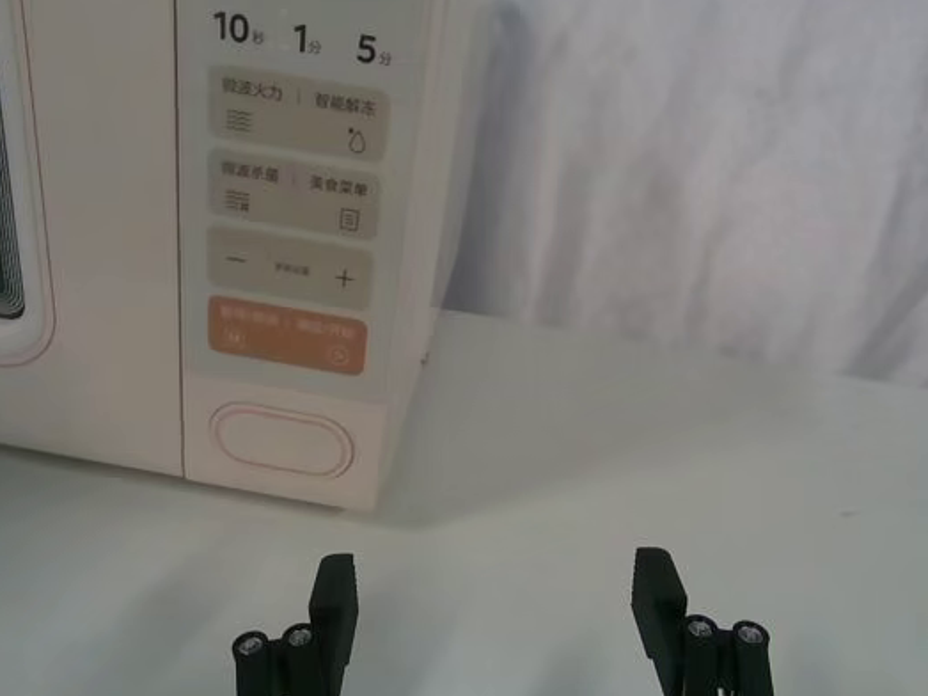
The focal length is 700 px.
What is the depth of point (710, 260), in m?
0.576
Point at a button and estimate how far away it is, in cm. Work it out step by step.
Pixel: (283, 442)
Endpoints: (211, 428), (353, 452)
Apparent span = √((353 − 211)² + (452 − 428)²) = 144 px
Actual span ≈ 5.6 cm
Distance = focal length × actual span / apparent span = 700 × 5.6 / 144 = 27.2 cm
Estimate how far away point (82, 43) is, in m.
0.218
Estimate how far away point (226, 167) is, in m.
0.229
